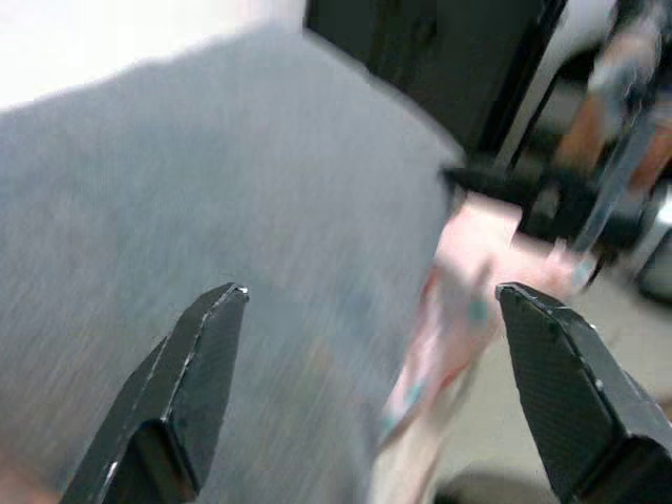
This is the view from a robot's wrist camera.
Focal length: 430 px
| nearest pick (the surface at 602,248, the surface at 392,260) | surface at 392,260 |
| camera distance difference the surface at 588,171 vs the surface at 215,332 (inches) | 7.4 |
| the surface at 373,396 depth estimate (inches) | 6.8 |
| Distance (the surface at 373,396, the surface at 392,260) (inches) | 3.1 |
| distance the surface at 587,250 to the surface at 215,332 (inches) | 10.9 |
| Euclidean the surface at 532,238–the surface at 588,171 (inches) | 2.4 |
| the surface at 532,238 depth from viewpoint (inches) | 12.4 |
